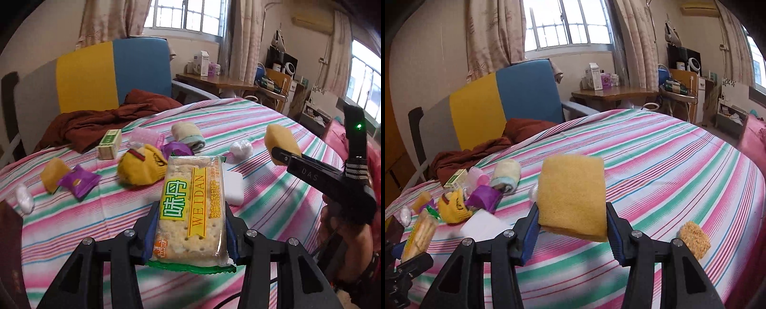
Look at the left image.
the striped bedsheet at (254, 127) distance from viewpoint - 41.2 cm.
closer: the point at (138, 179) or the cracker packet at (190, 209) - The cracker packet at (190, 209).
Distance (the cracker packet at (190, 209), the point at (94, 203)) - 16.1 cm.
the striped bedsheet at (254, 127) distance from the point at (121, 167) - 38.9 cm.
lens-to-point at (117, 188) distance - 20.6 cm.
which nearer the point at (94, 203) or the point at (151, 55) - The point at (94, 203).
